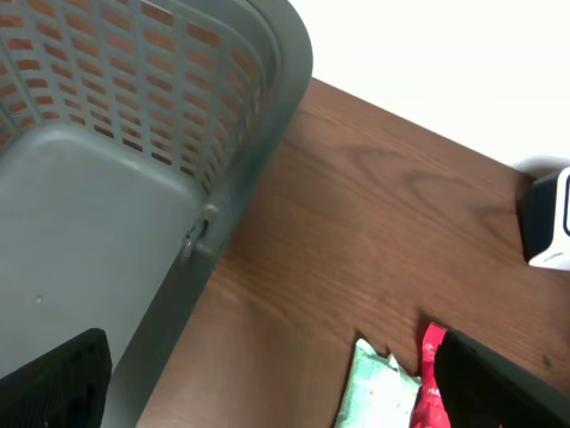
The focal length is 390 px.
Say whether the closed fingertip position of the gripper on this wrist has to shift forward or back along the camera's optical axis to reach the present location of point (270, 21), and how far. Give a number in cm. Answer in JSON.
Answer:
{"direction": "forward", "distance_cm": 13.7}

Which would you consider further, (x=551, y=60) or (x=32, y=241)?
(x=551, y=60)

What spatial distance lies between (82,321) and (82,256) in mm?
70

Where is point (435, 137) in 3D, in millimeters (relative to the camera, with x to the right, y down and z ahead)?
(227, -116, 593)

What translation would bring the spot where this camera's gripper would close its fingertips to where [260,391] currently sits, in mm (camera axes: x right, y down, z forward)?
(-21, 154, 311)

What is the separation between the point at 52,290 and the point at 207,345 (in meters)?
0.172

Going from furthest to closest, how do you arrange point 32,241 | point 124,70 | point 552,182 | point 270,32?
1. point 552,182
2. point 32,241
3. point 124,70
4. point 270,32

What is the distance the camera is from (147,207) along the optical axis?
0.449 metres

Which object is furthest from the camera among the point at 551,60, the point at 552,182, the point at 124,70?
the point at 552,182

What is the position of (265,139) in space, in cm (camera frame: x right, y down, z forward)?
(-1.0, -3.9, 20.1)

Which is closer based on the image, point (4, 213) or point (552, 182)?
point (4, 213)

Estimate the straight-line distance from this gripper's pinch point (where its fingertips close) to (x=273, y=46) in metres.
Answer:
0.189

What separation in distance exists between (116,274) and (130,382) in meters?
0.291

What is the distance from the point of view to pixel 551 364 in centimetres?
49.6

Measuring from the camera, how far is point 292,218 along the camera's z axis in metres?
0.489

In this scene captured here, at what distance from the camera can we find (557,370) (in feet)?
1.622

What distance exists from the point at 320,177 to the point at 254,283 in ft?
0.555

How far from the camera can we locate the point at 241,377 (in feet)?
1.334

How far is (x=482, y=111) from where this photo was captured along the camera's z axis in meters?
0.537

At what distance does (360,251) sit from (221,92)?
27.9cm

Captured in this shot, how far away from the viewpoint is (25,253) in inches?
15.73

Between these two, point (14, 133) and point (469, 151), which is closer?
point (14, 133)

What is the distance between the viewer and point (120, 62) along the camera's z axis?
326 millimetres

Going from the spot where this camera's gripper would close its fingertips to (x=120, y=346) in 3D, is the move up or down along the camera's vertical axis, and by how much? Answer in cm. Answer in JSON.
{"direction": "down", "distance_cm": 10.2}

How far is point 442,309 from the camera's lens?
0.489m

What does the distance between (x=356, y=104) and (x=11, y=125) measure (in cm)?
45.0

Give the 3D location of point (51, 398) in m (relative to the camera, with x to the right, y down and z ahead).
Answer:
(-0.046, 0.036, 0.073)
